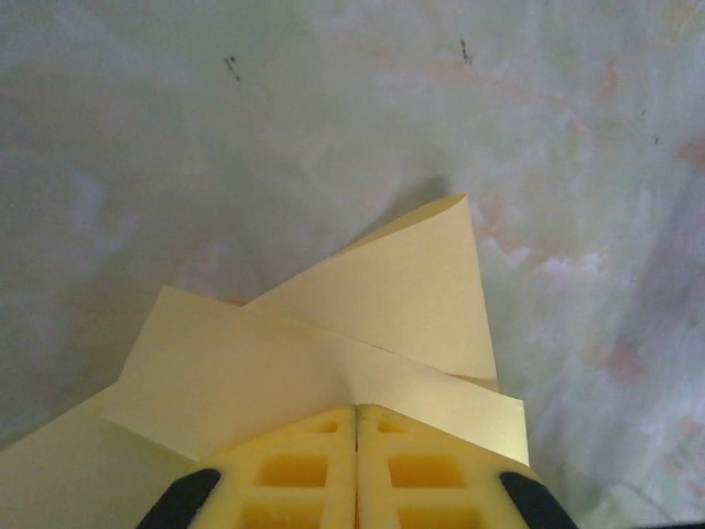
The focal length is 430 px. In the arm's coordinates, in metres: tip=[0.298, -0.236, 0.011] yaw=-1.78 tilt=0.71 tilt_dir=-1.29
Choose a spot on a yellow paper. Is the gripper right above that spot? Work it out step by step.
Yellow paper: at (402, 291)
Going straight down, the gripper lands at: (357, 399)
Gap right in the image: about 0.009 m
Gap up in the image: about 0.023 m
Image right, in the arm's axes = (cos(yaw), sin(yaw)) = (cos(-1.78), sin(-1.78)) = (-0.208, -0.978)
Image up, in the arm's axes = (-sin(yaw), cos(yaw)) = (0.978, -0.208)
Move = gap right * image right + gap up * image up = 0.009 * (-0.208, -0.978) + 0.023 * (0.978, -0.208) = (0.021, -0.014) m
Target = tip + move = (0.298, -0.236) + (0.021, -0.014) = (0.319, -0.250) m
Length of the move = sqrt(0.021^2 + (-0.014)^2) = 0.025 m
Lined up (within 0.02 m)? 0.025 >= 0.02, so no
